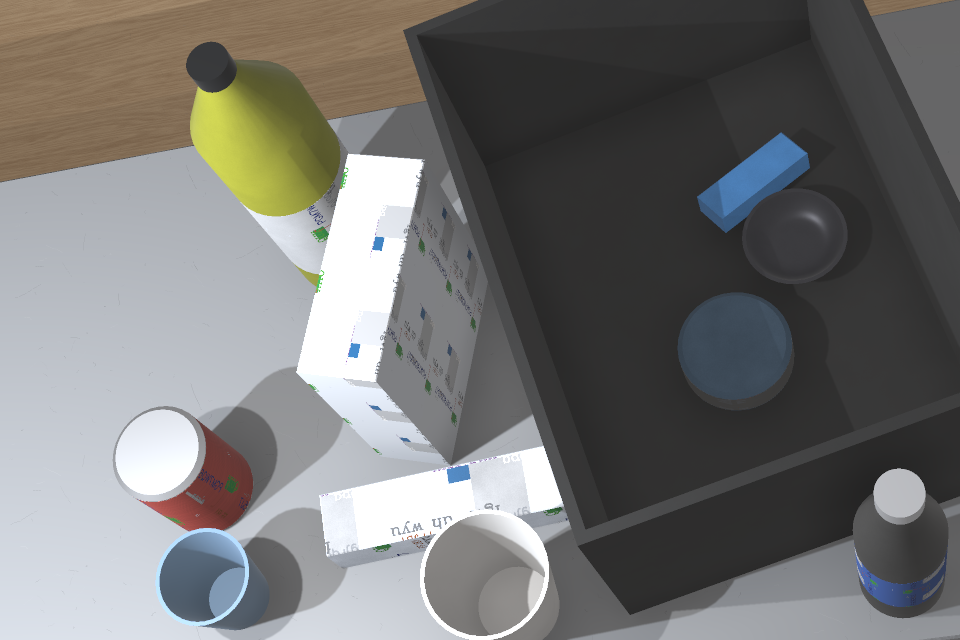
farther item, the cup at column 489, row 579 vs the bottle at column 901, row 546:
the cup
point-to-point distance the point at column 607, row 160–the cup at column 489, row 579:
0.35 meters
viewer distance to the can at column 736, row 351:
1.28 meters
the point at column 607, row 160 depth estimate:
1.40 meters
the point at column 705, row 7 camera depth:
1.31 meters
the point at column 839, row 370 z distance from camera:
1.30 meters
